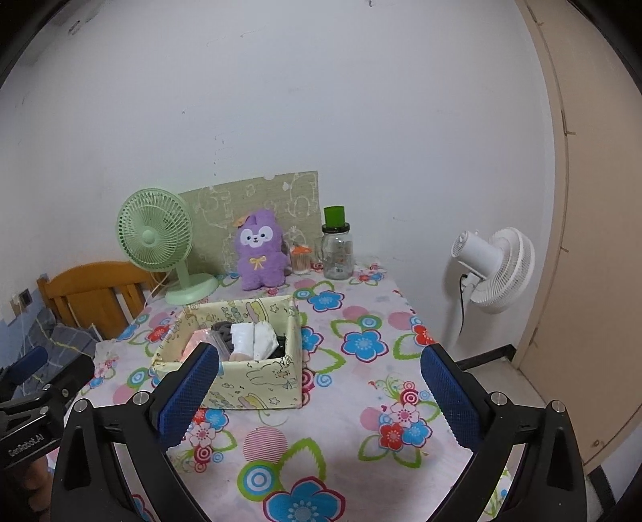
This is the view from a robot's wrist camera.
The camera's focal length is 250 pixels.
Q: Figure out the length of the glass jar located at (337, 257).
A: 13.4 cm
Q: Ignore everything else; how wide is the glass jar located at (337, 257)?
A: 8.1 cm
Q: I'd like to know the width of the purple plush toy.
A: 12.2 cm
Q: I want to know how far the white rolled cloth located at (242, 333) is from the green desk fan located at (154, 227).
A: 35.0 cm
